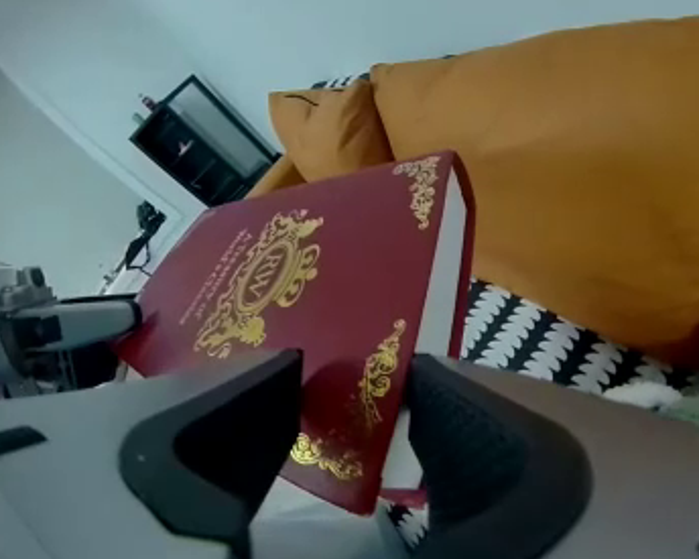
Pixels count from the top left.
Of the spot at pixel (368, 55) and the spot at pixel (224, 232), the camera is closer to the spot at pixel (224, 232).
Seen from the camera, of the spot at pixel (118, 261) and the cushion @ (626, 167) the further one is the spot at pixel (118, 261).
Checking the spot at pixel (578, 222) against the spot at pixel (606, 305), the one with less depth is the spot at pixel (578, 222).
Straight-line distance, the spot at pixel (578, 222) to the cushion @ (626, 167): 78 millimeters.
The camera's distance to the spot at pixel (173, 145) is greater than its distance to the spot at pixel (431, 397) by 1898 millimeters.
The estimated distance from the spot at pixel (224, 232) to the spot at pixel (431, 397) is 155 millimeters.
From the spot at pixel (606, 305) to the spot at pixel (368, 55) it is 631 millimeters.
